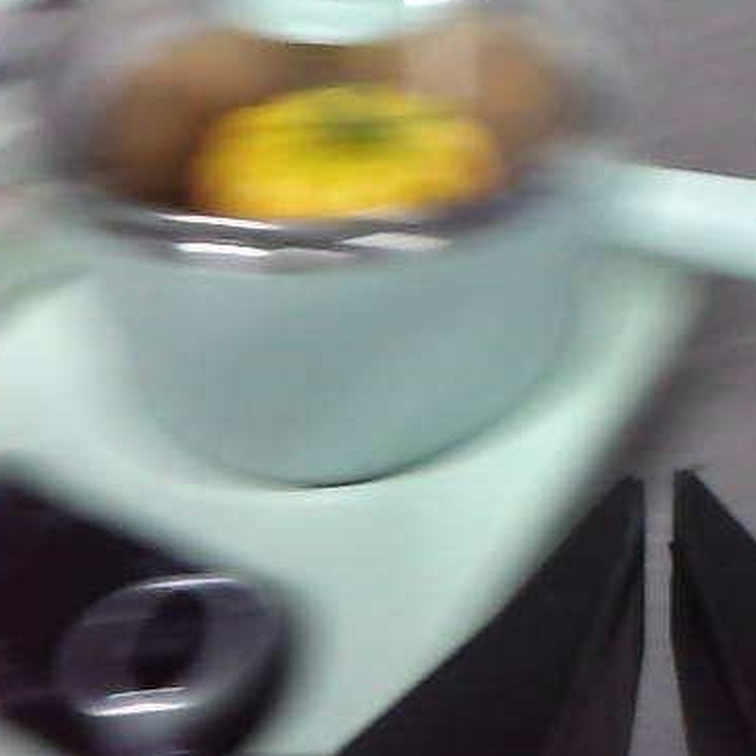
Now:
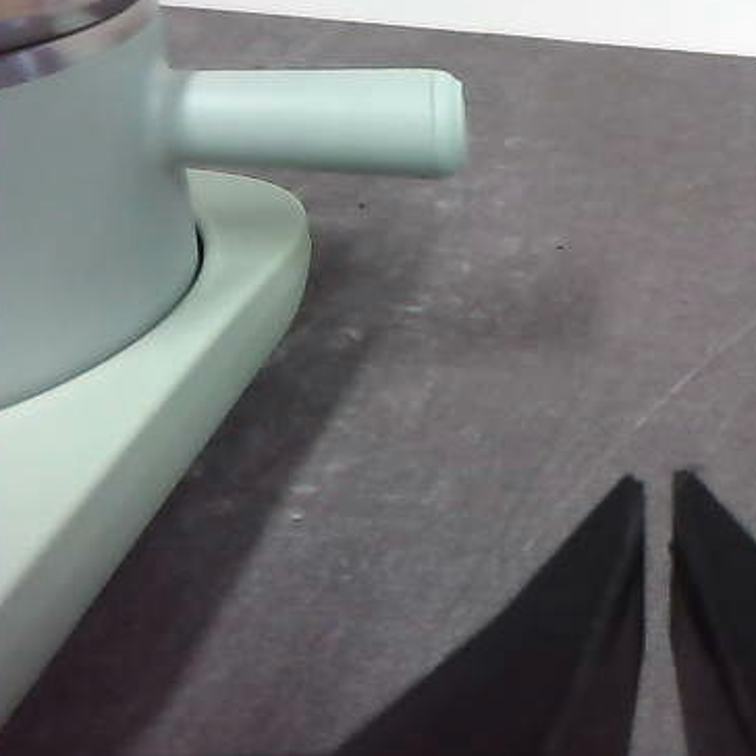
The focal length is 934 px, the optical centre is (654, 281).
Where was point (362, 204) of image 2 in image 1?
hidden
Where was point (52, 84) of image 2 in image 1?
[550, 213]
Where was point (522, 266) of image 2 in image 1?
out of view
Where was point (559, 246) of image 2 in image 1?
out of view
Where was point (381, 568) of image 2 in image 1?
hidden
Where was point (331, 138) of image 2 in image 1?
out of view
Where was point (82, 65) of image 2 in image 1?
[575, 191]
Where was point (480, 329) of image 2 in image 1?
out of view
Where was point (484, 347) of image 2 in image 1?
out of view
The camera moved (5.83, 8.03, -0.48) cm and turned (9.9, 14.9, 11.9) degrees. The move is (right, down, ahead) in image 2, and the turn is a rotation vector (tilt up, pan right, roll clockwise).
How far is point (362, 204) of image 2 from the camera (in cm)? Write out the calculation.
Same point in image 1: hidden, so can't triangulate
Depth: about 46.1 cm
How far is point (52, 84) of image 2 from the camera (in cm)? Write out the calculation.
Same point in image 1: (550, 213)
Lens distortion: small
Corrected for the turn = (550, 213) rotated by (-9.9, -14.9, -11.9) degrees = (295, 427)
Disparity in y = 427 - 84 = 343 px
Pixels from centre = 427 - 281 = 146 px
Depth = (focal length * move down - pixels from centre * move ahead) / disparity = (934 * 8.03 - 146 * (-0.48)) / 343 = (7500.02 - (-70.08)) / 343 = 7570.1 / 343 = 22.1 cm
